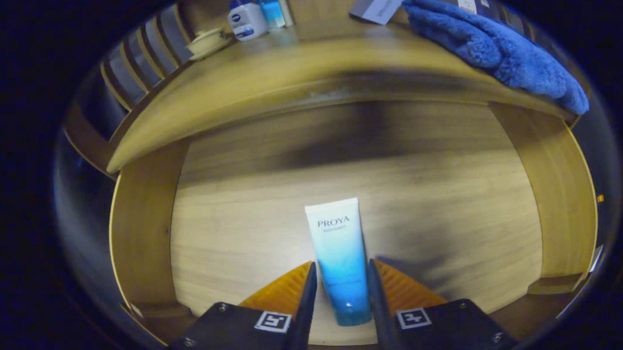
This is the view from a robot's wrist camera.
Out of point column 427, row 152 and point column 384, row 118, closest to the camera is point column 427, row 152.
A string stretched from point column 377, row 145 to point column 384, row 118 would measure 49 millimetres.
The camera sees point column 205, row 266 at a depth of 184 millimetres.
Between point column 426, row 211 and point column 390, row 157, the one that lies farther from the camera is point column 390, row 157.
Point column 205, row 266 and point column 390, row 157 sit about 259 millimetres from each other.
Measured point to point, point column 426, row 211 and point column 427, row 152 are 74 millimetres apart.
